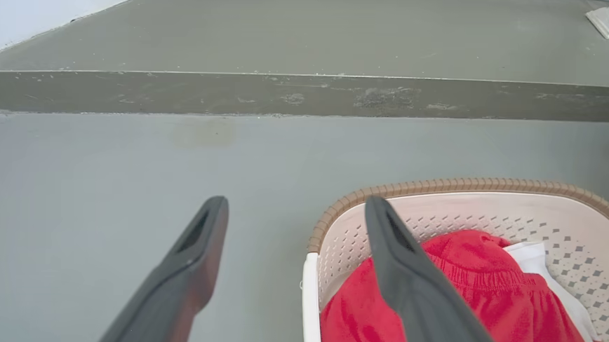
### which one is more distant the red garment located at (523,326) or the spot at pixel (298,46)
spot at pixel (298,46)

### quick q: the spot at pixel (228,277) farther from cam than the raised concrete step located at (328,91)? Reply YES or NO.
NO

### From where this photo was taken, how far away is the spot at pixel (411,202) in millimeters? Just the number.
307

